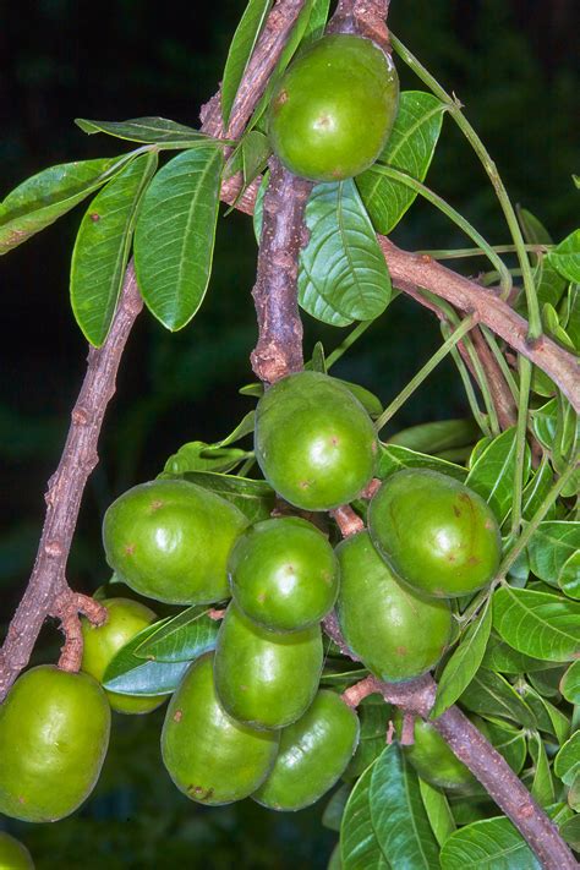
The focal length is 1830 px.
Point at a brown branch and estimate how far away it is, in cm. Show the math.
Location: (280, 275)
Opposite edges: (273, 381), (278, 160)
Apparent span = sqrt((278 - 273)**2 + (381 - 160)**2) = 221 px
True span ~ 5.4 cm
Depth = focal length * true span / apparent span = 1830 * 5.4 / 221 = 44.7 cm
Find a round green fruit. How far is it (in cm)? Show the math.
Location: (212, 743)
Opposite edges: (184, 677), (240, 799)
Apparent span = sqrt((240 - 184)**2 + (799 - 677)**2) = 134 px
True span ~ 3.4 cm
Depth = focal length * true span / apparent span = 1830 * 3.4 / 134 = 46.4 cm
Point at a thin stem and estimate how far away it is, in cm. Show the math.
Location: (493, 178)
Opposite edges: (393, 36), (540, 334)
Apparent span = sqrt((540 - 393)**2 + (334 - 36)**2) = 332 px
True span ~ 8.3 cm
Depth = focal length * true span / apparent span = 1830 * 8.3 / 332 = 45.8 cm
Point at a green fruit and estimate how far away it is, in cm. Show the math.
Location: (387, 616)
Opposite edges: (339, 545), (425, 671)
Apparent span = sqrt((425 - 339)**2 + (671 - 545)**2) = 153 px
True span ~ 3.7 cm
Depth = focal length * true span / apparent span = 1830 * 3.7 / 153 = 44.3 cm
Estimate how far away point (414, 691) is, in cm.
46.9
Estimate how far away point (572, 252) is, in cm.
46.2
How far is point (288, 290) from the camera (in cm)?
45.3
